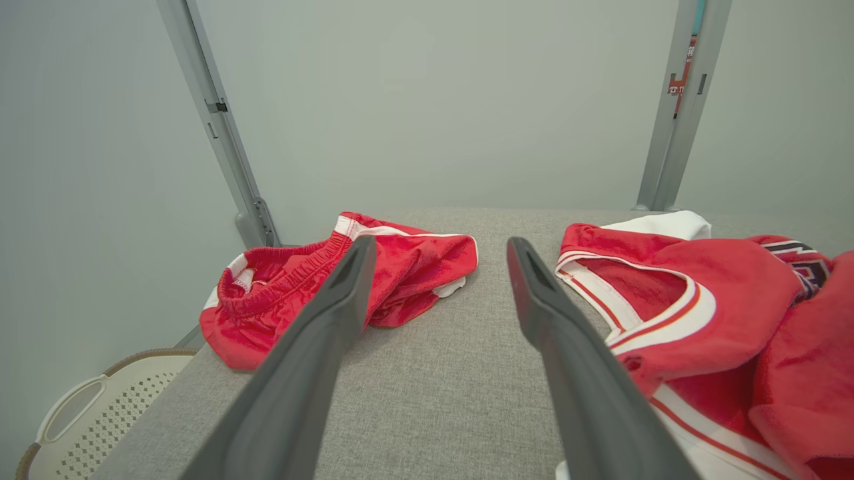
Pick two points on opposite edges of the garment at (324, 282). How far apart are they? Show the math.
Actual size ~ 26.3 cm
Edges: (199, 320), (473, 239)
Size in pixels = sqrt((473 - 199)**2 + (320 - 239)**2) = 286 px
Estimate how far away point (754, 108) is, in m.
0.557
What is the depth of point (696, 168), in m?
0.629
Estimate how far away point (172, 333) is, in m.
0.647
